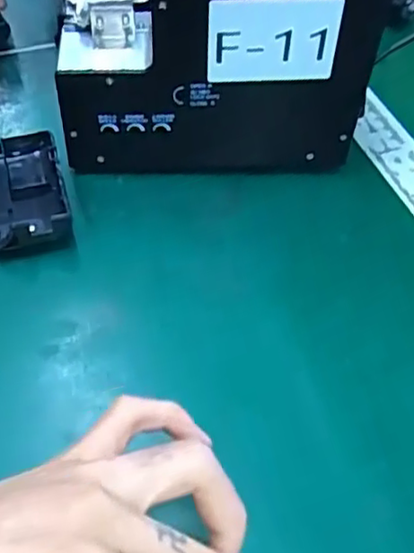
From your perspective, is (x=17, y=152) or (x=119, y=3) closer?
(x=119, y=3)

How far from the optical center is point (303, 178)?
42.1 cm

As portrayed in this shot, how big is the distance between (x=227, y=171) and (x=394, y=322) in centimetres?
14.2

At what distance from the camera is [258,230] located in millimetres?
401

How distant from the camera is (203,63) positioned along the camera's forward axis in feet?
1.149

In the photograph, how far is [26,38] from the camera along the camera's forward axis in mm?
487

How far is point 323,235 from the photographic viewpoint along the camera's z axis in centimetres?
39.9

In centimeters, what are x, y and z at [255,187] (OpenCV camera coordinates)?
(3.2, -5.8, 41.8)

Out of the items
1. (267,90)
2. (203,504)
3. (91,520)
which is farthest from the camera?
(267,90)

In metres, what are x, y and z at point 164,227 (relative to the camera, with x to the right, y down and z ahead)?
(-0.027, -0.031, 0.404)

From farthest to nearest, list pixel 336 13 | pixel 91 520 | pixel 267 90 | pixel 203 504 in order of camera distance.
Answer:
pixel 267 90, pixel 336 13, pixel 203 504, pixel 91 520

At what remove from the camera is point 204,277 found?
39.7 cm

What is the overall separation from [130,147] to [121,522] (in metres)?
0.249

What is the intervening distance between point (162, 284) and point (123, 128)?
9.9cm

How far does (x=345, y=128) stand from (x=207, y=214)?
0.330 feet

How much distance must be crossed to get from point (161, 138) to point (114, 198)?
0.050 metres

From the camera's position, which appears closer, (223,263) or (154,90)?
(154,90)

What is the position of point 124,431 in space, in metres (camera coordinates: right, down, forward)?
(-0.033, 0.061, 0.258)

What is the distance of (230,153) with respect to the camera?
1.335ft

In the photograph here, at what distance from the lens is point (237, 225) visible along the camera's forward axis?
401 mm

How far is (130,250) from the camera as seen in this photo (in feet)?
1.317

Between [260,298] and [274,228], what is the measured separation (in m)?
0.046
